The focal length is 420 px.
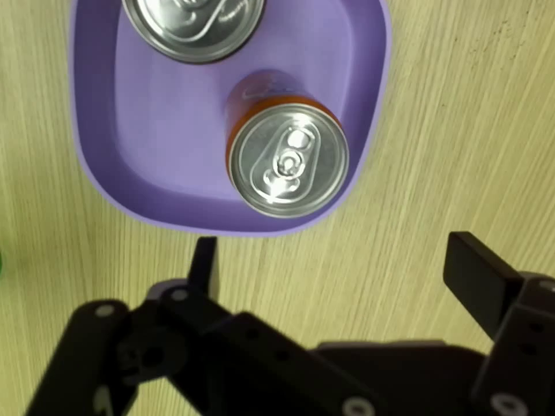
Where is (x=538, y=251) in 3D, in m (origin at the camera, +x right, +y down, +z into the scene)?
(0.209, 0.035, 0.355)

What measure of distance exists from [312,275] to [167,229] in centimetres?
12.1

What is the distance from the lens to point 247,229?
0.304 meters

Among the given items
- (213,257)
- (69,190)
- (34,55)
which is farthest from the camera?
(69,190)

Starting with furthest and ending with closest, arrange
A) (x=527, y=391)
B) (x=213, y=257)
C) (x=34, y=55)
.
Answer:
(x=34, y=55), (x=213, y=257), (x=527, y=391)

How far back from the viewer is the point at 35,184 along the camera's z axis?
29.3cm

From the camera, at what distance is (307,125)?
0.602 ft

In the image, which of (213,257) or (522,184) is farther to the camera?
(522,184)

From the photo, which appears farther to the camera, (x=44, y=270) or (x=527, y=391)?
(x=44, y=270)

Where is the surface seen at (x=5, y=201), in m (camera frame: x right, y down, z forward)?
(-0.197, -0.005, 0.297)

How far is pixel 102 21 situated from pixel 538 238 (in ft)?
1.162

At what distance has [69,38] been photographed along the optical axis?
22.8 centimetres

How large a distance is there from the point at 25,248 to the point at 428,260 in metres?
0.316

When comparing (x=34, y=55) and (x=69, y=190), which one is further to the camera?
(x=69, y=190)

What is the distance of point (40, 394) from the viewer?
0.264ft

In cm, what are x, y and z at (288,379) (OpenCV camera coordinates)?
(0.2, 3.2, 7.9)

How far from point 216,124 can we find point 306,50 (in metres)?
0.075

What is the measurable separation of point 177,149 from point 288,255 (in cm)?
11.9

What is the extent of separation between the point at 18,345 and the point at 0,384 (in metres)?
0.051

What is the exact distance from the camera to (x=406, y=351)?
0.099 meters

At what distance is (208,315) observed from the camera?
105 mm

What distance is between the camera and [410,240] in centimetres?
34.0

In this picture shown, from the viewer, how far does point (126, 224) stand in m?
0.311
